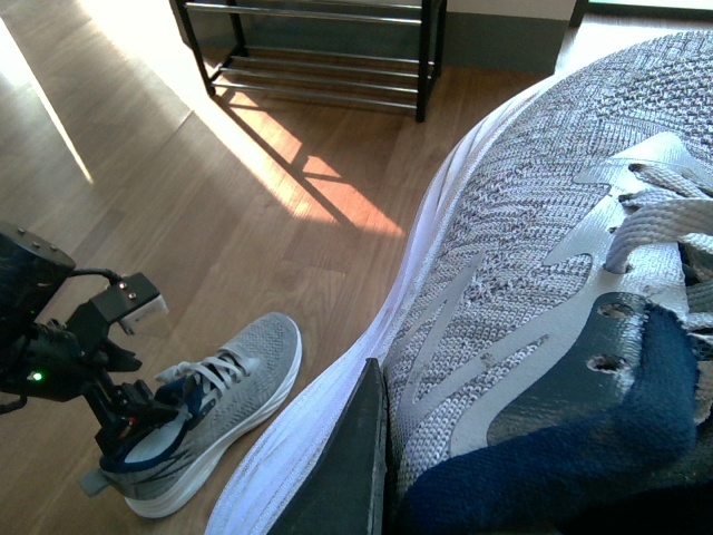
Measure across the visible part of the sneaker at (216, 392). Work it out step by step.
True span ~ 26.9 cm
Endpoints: (120, 491), (289, 318)
Apparent span = sqrt((289 - 120)**2 + (491 - 318)**2) = 242 px
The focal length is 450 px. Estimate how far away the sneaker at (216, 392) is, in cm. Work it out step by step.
Depth = focal length * true span / apparent span = 450 * 26.9 / 242 = 50.0 cm
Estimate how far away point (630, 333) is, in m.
0.067
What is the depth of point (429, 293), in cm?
10.3
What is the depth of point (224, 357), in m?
0.540
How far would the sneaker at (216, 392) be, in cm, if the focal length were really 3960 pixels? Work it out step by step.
Depth = focal length * true span / apparent span = 3960 * 26.9 / 242 = 440.2 cm
